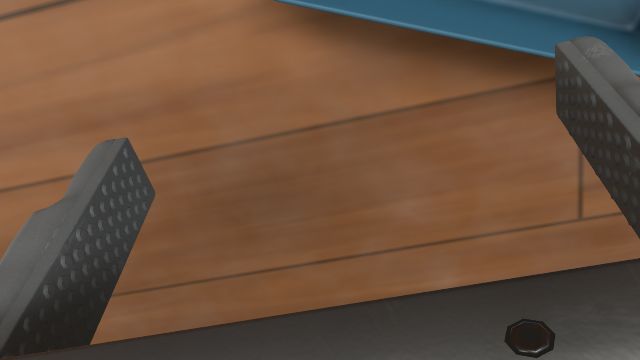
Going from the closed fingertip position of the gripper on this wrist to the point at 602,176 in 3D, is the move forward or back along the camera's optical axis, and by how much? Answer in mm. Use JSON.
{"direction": "back", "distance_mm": 31}

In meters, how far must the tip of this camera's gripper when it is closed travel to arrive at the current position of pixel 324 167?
0.260

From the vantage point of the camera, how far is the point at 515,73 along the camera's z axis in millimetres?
366

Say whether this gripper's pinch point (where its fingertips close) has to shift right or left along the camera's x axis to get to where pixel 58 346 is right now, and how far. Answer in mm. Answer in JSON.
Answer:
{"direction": "left", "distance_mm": 55}

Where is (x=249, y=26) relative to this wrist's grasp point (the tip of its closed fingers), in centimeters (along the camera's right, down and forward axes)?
(-4.8, -8.0, 20.2)

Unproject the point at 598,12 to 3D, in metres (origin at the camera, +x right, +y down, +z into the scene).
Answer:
(0.164, -0.098, 0.338)

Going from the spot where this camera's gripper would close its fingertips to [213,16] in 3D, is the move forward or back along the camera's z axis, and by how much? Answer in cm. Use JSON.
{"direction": "forward", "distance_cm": 19.9}

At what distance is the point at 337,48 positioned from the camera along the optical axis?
360 millimetres

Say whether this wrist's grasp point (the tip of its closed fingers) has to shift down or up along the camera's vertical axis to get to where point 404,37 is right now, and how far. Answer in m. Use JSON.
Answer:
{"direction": "up", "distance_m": 0.073}

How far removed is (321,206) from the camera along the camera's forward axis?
0.432 meters

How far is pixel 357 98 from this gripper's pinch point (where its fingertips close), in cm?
23.2

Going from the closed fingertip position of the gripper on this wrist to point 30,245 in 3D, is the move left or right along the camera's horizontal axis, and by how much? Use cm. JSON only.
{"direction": "left", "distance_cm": 6.5}

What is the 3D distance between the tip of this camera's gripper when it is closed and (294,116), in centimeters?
24.0

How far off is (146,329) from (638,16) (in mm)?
452

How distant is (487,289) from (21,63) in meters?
0.385

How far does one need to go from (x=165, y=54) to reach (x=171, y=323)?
257 mm

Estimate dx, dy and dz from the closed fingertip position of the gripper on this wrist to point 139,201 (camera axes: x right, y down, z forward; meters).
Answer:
(-0.053, 0.020, 0.003)

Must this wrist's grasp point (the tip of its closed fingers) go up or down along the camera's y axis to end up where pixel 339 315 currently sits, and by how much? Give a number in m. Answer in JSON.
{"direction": "down", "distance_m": 0.030}

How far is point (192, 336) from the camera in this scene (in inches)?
2.73

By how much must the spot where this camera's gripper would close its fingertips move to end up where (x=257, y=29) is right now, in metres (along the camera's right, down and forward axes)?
(-0.043, -0.078, 0.203)
